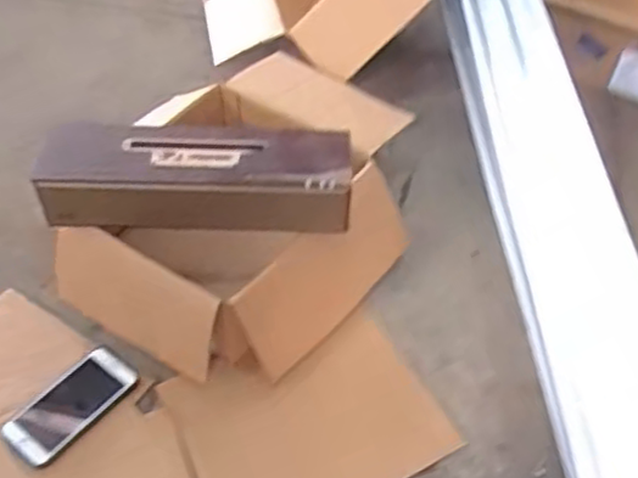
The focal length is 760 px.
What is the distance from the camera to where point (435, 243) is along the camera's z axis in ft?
3.75

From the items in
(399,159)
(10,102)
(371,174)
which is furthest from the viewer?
(10,102)

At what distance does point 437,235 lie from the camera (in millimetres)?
1157

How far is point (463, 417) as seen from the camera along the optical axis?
946 mm

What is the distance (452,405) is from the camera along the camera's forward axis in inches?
37.71

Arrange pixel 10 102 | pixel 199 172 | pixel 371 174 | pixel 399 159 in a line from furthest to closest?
pixel 10 102 > pixel 399 159 > pixel 371 174 > pixel 199 172

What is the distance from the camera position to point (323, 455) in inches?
35.89

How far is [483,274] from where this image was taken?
1106 millimetres

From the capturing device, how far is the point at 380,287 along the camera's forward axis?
105.7 centimetres

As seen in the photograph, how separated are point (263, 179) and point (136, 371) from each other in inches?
12.30

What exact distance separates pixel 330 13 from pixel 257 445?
0.70 m

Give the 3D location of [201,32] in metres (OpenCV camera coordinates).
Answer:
(-0.238, -0.419, 1.534)

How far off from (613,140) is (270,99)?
652 millimetres

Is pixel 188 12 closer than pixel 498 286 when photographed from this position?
No

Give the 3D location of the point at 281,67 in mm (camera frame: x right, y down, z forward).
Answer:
(-59, -274, 1206)

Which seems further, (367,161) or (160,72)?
(160,72)

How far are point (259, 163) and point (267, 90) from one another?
248 millimetres

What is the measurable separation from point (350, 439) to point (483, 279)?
32.9 cm

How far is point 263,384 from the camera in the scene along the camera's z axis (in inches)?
37.73

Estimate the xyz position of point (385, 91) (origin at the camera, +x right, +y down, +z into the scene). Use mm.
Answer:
(115, -255, 1307)

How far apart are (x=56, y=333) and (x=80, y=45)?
733mm

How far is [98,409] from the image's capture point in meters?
0.95

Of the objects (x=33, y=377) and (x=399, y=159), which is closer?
(x=33, y=377)
